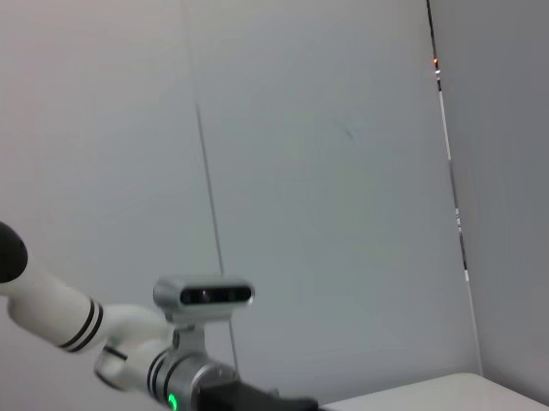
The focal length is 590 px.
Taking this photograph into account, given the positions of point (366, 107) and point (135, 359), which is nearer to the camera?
point (135, 359)

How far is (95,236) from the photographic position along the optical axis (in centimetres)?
86.4

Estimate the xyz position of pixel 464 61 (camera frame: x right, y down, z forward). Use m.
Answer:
(0.307, -0.234, 0.953)

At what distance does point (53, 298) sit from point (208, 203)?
39.2cm

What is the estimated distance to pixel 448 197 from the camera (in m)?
1.023

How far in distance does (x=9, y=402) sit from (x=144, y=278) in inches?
9.63

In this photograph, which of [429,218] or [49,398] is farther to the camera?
[429,218]

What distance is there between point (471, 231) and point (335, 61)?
0.368 meters

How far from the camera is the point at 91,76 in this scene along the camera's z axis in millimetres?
868

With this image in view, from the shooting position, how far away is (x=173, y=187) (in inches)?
35.24

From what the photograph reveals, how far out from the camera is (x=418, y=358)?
3.279ft

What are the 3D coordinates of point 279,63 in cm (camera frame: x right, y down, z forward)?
(0.9, -22.8, 94.6)

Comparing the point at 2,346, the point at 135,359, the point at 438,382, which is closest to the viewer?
the point at 135,359

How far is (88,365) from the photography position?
0.859 meters

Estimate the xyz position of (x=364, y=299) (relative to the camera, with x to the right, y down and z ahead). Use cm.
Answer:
(15.0, 15.7, 97.8)

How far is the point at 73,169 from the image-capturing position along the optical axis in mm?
857

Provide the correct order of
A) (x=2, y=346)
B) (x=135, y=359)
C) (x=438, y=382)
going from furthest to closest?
(x=438, y=382) > (x=2, y=346) > (x=135, y=359)

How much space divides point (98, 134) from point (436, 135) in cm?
56.1

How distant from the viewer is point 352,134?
978mm

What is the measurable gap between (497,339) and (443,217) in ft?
0.724

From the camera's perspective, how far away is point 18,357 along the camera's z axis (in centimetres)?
83.5

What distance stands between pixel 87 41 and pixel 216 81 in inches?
7.60

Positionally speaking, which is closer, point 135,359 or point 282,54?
point 135,359
